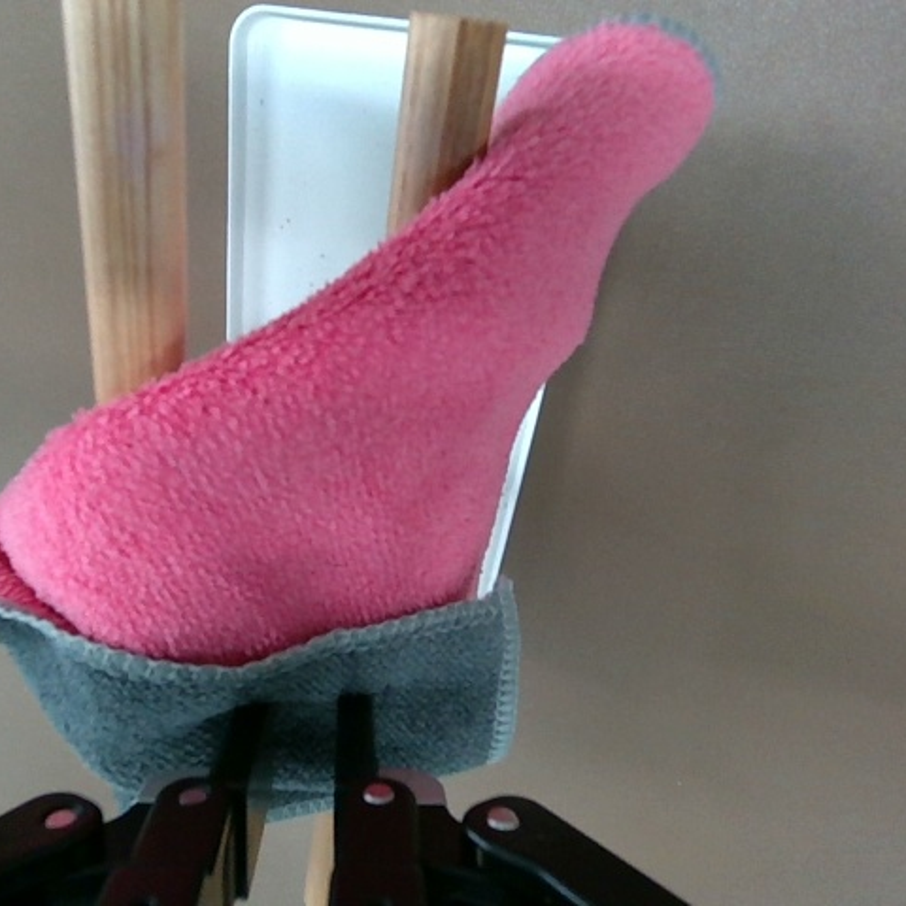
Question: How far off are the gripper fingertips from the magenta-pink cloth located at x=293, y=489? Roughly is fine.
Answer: 0.07 m

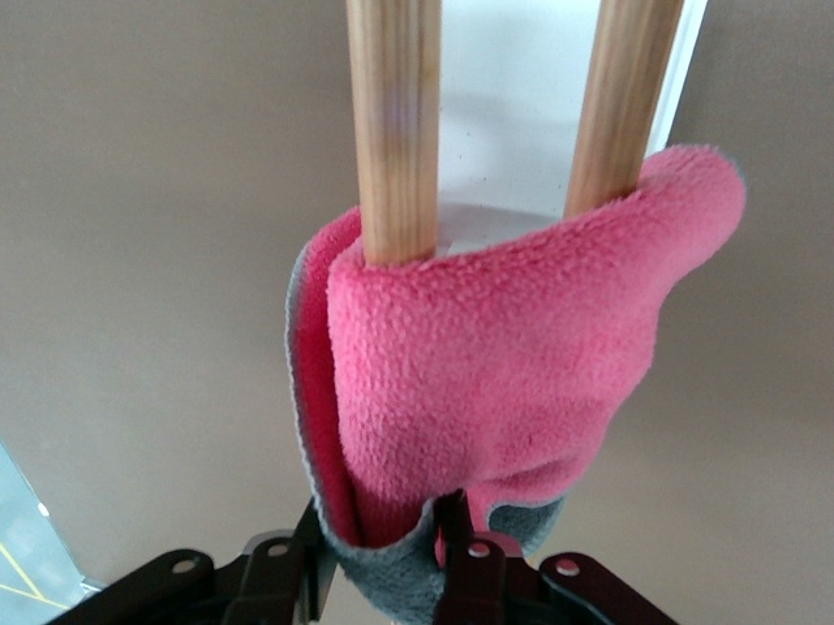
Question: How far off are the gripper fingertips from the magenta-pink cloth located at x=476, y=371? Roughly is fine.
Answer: 0.08 m

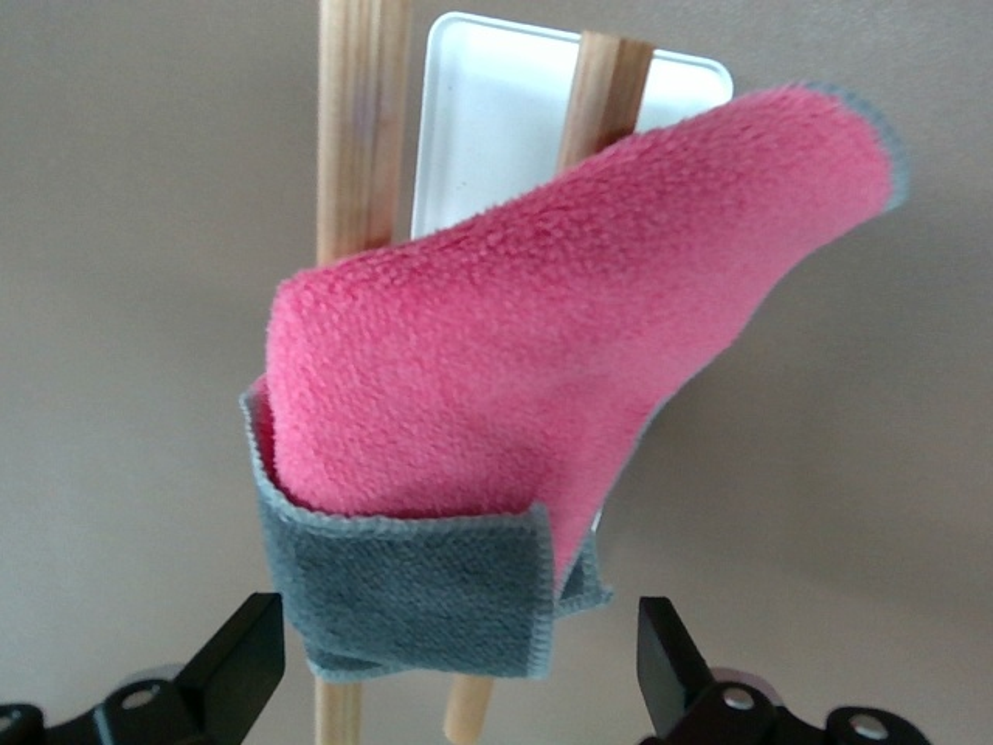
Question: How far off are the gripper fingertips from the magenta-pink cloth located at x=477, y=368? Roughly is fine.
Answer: 0.08 m

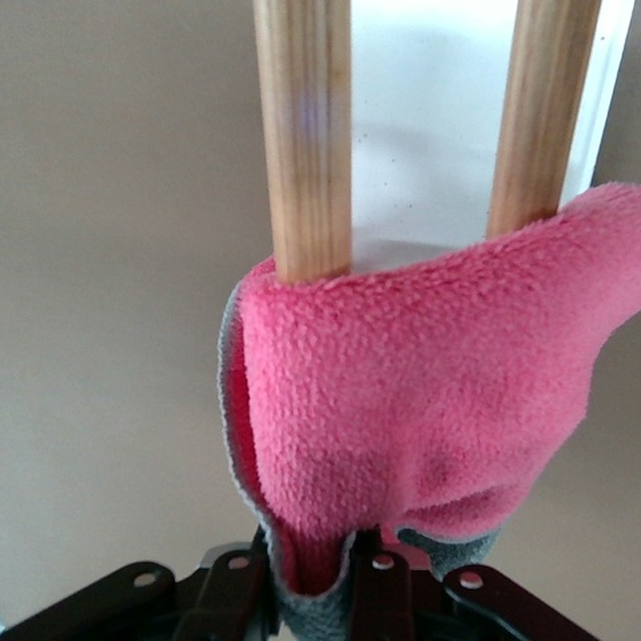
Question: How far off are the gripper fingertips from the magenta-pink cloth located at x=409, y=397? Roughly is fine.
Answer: 0.08 m

